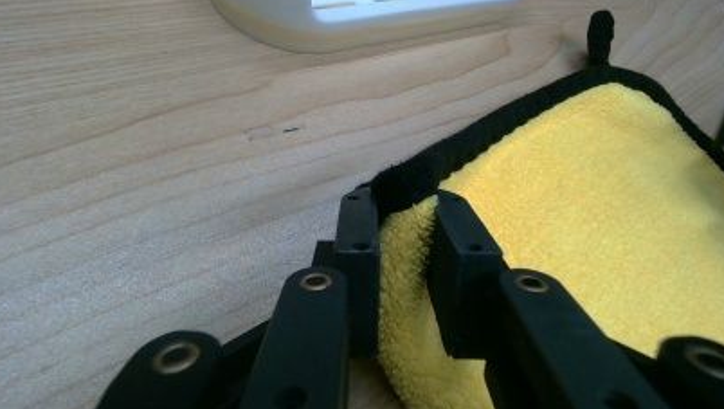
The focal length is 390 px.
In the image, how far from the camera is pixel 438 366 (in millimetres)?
81

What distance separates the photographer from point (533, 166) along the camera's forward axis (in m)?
0.139

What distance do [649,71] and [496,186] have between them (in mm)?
185

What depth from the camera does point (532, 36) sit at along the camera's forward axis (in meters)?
0.211

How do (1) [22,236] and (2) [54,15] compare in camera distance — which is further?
(2) [54,15]

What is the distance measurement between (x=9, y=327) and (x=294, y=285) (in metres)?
0.062

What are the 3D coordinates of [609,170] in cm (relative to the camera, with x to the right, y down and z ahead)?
(10.1, -1.4, 15.8)

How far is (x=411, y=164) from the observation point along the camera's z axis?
10.3cm

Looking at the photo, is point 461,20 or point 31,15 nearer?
point 31,15

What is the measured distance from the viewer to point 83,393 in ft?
0.256

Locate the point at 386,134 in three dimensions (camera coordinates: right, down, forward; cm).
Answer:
(0.9, -2.5, 14.0)

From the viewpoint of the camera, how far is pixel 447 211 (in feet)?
0.293

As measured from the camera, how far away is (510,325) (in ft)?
0.209

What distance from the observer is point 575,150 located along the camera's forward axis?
157 mm

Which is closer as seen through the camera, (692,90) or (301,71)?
(301,71)

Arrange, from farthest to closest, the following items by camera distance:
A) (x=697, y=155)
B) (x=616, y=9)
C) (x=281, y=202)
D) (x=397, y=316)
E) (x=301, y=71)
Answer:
(x=616, y=9) → (x=697, y=155) → (x=301, y=71) → (x=281, y=202) → (x=397, y=316)

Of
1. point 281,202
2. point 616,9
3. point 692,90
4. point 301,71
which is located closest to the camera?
point 281,202

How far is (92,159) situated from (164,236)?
0.030m

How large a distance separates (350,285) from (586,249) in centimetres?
8.7

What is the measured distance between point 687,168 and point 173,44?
219 millimetres

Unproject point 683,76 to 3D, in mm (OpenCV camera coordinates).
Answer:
(203, -81, 244)

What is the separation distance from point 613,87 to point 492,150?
0.090m

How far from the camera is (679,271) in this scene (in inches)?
5.22
